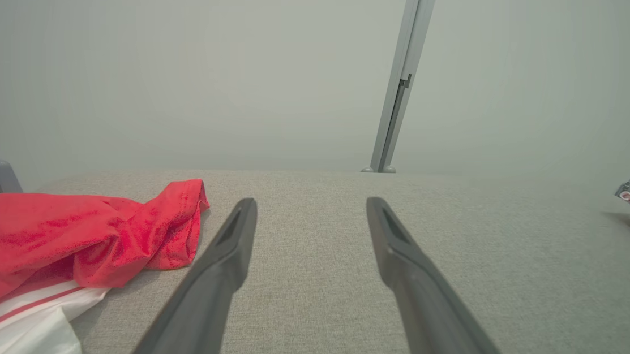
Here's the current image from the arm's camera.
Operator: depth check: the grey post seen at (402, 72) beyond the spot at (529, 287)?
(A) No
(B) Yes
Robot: (B) Yes
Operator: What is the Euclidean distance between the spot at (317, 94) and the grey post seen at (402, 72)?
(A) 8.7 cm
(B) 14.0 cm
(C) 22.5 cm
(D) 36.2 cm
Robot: (C) 22.5 cm
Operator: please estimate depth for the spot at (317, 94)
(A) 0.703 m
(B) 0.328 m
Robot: (A) 0.703 m
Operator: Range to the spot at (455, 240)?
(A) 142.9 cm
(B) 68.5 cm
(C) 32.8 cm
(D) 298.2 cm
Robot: (C) 32.8 cm
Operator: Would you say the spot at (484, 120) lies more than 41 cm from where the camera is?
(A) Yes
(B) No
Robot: (A) Yes
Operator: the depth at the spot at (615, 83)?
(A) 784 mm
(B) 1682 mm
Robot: (A) 784 mm
